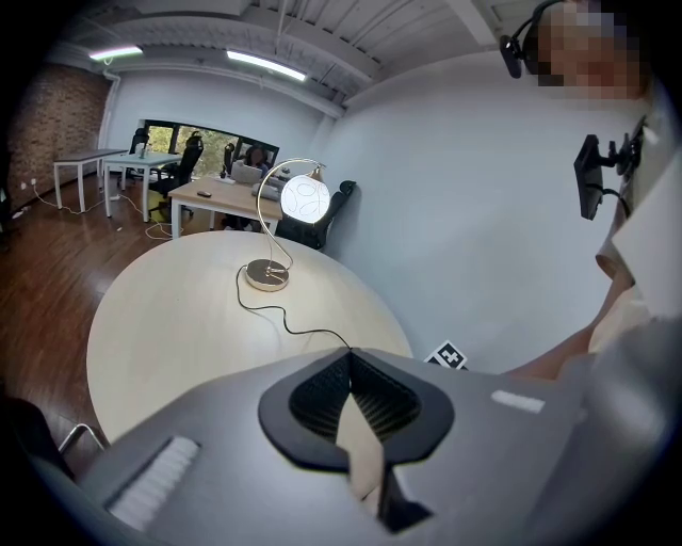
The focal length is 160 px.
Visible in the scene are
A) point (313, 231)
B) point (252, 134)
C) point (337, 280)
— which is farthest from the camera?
point (252, 134)

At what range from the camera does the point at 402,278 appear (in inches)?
40.10

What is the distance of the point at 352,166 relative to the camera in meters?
1.719

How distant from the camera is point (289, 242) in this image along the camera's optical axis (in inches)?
31.79

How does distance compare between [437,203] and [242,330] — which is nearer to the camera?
[242,330]

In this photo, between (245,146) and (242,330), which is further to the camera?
(245,146)

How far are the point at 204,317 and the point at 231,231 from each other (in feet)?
1.564

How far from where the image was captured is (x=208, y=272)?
0.411 metres

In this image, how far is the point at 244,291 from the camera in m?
0.432

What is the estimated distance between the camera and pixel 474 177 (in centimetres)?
66.2

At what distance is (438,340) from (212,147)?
178.55 inches

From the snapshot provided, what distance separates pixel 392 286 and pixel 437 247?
1.270 ft

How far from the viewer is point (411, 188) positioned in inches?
40.10

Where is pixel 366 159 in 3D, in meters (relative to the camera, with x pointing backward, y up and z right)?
(-1.505, 1.205, 0.239)

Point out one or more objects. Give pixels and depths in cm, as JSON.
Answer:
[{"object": "lamp", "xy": [304, 199], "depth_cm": 36.6}]

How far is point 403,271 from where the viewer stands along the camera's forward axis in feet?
3.339

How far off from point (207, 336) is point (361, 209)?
1.479 metres

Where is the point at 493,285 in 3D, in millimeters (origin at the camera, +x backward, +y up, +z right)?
(-578, -59, 687)
